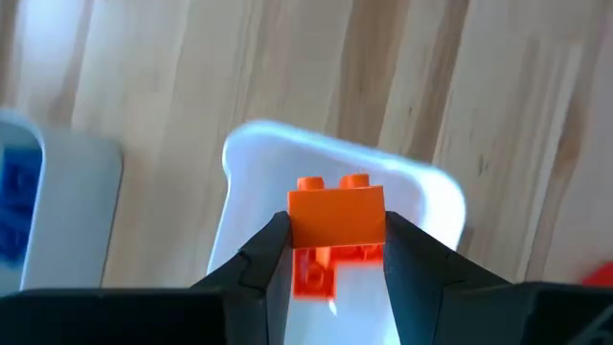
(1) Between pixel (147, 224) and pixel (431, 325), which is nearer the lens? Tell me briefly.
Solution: The nearer one is pixel (431, 325).
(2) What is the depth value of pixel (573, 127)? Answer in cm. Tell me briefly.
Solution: About 23.2 centimetres.
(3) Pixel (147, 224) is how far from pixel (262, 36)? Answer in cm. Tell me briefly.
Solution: Approximately 18.7 centimetres.
